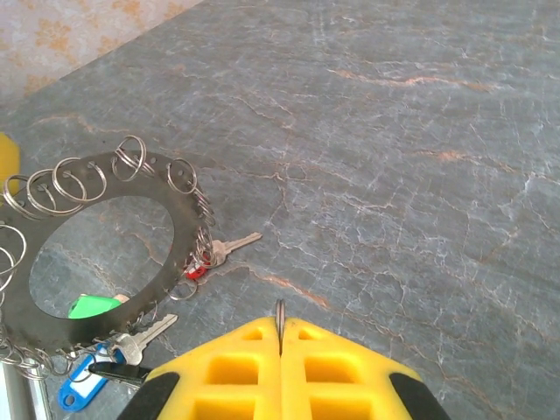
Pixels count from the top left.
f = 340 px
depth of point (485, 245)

9.4 inches

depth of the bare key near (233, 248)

11.1 inches

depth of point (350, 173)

12.0 inches

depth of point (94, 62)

21.9 inches

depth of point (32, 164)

16.5 inches

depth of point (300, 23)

19.3 inches

